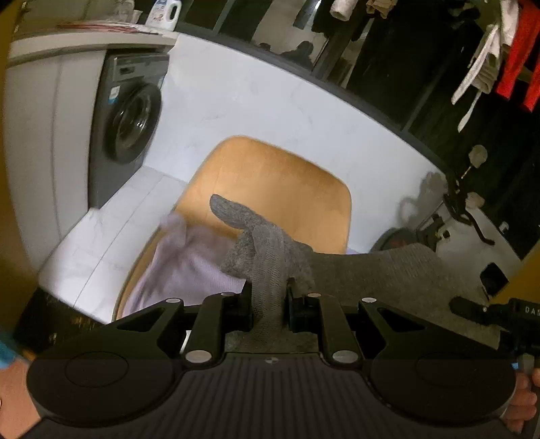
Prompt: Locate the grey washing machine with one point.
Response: (131, 125)

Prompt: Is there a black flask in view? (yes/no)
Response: No

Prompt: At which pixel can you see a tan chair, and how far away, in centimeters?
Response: (270, 181), 59.7 centimeters

